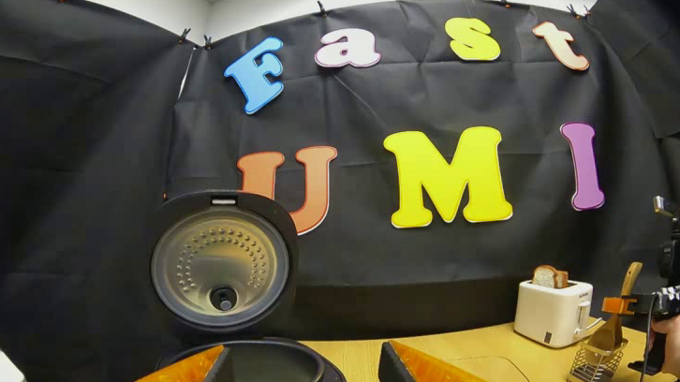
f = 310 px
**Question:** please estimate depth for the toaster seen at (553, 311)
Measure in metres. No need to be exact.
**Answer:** Approx. 0.49 metres.

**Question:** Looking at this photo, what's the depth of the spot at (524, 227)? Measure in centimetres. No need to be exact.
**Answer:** Approx. 68 centimetres.

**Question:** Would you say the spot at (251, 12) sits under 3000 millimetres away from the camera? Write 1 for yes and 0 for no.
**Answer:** 1

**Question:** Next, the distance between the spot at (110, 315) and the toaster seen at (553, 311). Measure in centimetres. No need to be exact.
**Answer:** Approx. 119 centimetres.

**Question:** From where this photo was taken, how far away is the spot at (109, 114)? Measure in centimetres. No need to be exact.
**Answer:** Approx. 73 centimetres.

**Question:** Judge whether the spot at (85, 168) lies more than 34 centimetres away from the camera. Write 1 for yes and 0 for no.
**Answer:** 1

